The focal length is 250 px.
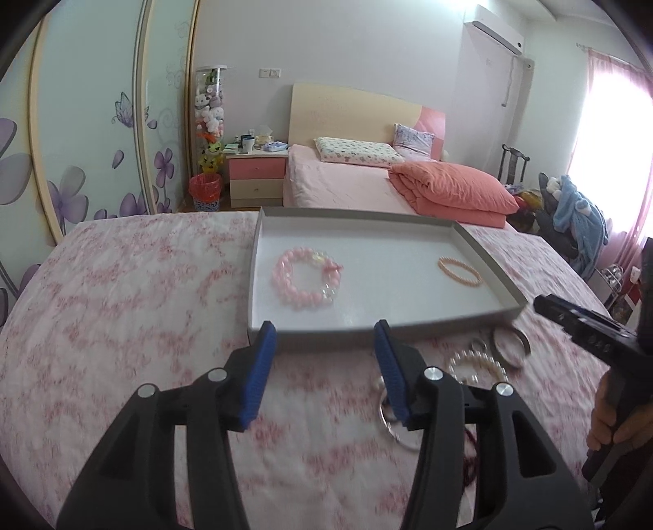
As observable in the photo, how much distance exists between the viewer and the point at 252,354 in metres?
0.089

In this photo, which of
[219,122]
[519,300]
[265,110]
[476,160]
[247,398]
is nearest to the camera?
[247,398]

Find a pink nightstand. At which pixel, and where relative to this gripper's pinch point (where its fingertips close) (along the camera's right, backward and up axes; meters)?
[256, 175], offset (-0.527, -1.650, 0.722)

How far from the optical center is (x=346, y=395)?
179 millimetres

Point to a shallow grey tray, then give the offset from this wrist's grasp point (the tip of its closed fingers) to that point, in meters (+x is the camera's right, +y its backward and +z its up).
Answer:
(490, 265), offset (0.244, -0.184, 0.035)

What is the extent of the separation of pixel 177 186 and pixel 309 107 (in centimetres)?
124.0

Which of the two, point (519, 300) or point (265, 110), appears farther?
point (265, 110)

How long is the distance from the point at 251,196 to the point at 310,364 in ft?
6.166

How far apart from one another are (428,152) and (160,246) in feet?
7.615

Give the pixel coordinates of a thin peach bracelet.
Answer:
(460,272)

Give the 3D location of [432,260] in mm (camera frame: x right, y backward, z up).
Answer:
(154, -341, 8)

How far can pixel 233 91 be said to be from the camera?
1591 millimetres

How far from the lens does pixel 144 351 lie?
0.174m

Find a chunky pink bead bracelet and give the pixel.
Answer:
(304, 279)

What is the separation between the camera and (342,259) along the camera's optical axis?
0.316 metres

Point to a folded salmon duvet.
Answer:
(449, 192)

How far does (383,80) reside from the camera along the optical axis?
1729 mm

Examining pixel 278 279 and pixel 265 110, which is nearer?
pixel 278 279

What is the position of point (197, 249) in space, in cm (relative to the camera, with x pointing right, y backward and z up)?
(-16.8, -29.9, 2.2)

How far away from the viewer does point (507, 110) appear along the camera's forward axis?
1.964 m

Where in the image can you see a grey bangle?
[510,343]

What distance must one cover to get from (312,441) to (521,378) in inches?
9.02

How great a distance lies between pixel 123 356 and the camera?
0.162m
